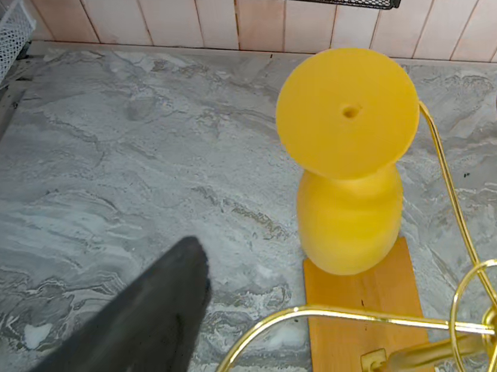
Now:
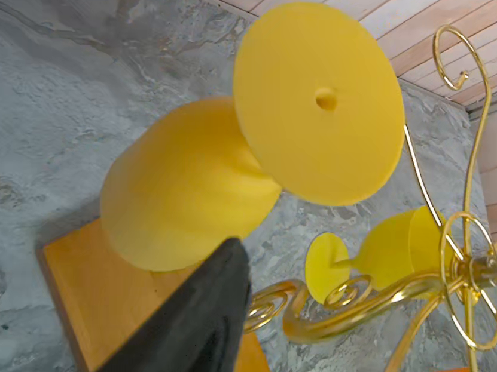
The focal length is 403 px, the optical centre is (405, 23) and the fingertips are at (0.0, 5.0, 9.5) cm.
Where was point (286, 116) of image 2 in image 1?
[321, 131]
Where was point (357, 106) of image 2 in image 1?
[373, 110]
